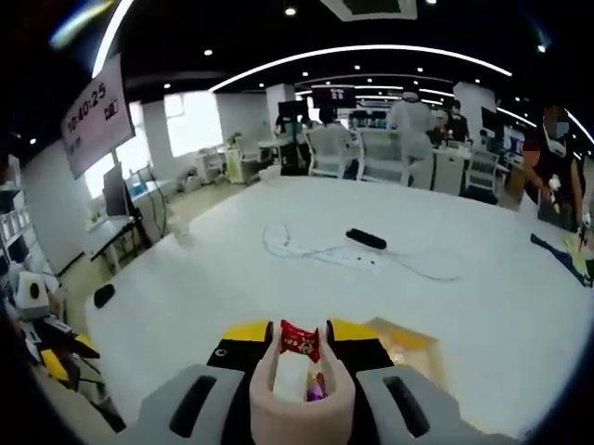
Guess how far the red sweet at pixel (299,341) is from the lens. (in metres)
0.109
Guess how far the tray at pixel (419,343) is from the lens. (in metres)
0.221
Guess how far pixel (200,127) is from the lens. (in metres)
4.242
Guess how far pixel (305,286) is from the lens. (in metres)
0.391
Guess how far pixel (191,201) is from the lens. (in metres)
3.457
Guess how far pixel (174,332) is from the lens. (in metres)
0.296
